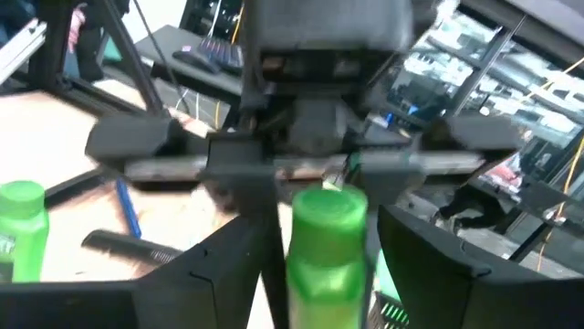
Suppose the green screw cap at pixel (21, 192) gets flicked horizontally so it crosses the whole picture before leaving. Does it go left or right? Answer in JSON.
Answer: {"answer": "right"}
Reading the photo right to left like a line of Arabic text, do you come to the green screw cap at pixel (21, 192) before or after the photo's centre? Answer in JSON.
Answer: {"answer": "after"}
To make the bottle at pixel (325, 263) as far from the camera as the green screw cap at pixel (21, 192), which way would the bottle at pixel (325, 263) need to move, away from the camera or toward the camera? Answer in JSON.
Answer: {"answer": "away from the camera"}
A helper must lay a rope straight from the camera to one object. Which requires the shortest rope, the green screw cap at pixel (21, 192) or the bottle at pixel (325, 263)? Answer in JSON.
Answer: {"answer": "the bottle"}
